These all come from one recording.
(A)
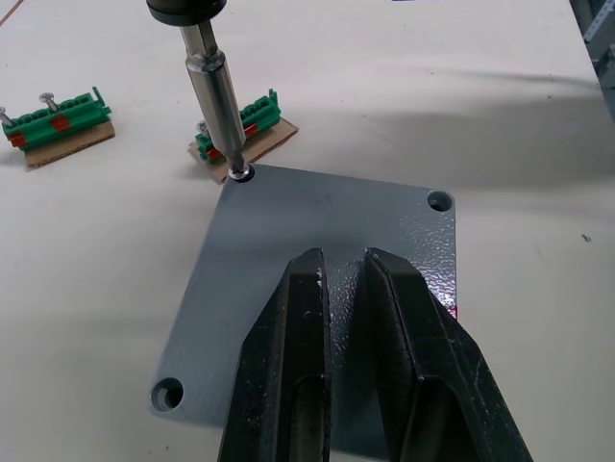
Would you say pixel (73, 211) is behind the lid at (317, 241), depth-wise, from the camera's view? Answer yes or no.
yes
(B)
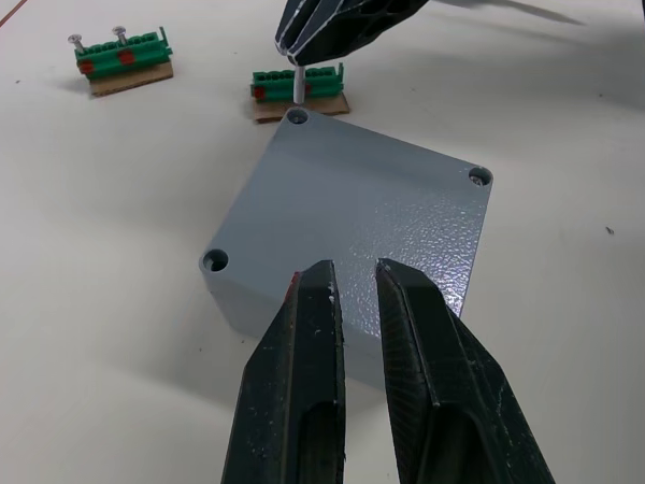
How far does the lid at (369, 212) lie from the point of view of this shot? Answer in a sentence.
The distance between the lens and the lid at (369, 212) is 14 cm.
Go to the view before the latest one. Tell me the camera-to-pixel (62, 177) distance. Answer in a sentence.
Pixel (62, 177) lies at roughly 19 cm from the camera.
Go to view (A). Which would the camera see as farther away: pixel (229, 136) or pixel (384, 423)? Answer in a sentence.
Between pixel (229, 136) and pixel (384, 423), the one lying at greater depth is pixel (229, 136).
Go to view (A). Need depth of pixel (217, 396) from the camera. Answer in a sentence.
The distance between the lens and pixel (217, 396) is 8 cm.
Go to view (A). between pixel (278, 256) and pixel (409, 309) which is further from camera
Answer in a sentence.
Checking pixel (278, 256) against pixel (409, 309), the farther from the camera turns out to be pixel (278, 256).
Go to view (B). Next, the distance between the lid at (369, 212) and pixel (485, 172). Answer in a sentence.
The direct distance between the lid at (369, 212) and pixel (485, 172) works out to 5 cm.
